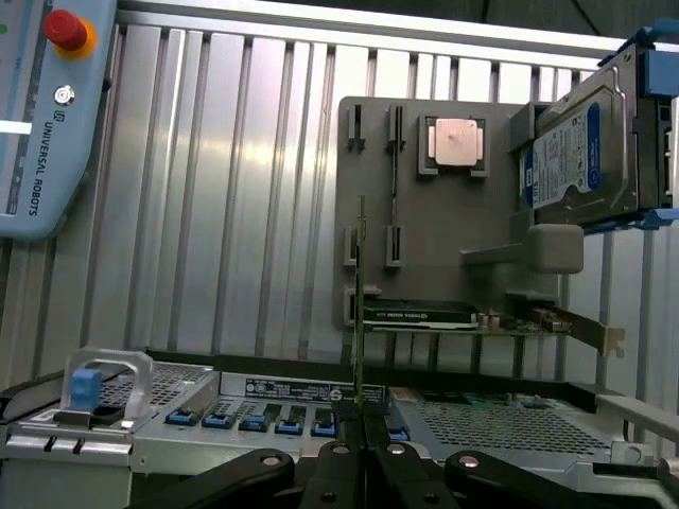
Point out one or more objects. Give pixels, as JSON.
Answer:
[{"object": "ram", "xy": [360, 287]}]

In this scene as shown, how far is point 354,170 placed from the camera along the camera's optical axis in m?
0.38

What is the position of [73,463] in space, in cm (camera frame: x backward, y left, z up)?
(-21.0, 13.5, -10.4)

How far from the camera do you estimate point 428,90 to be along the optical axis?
399mm

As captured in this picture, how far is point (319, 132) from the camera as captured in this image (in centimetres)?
39.3

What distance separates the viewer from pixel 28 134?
0.35m

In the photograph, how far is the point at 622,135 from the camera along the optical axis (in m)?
0.25

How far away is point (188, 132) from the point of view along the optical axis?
0.39 m

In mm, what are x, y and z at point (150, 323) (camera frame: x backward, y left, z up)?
(-378, 171, -59)

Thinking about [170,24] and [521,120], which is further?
[170,24]

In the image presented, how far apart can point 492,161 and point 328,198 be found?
15.7 centimetres

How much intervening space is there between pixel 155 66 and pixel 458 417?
403 millimetres

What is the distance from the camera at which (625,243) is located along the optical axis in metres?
0.40

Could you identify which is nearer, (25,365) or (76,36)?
(76,36)

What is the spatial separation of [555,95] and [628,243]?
0.16 m

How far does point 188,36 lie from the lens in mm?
394

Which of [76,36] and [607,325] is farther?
[607,325]

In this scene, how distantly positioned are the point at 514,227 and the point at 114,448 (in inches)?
13.50
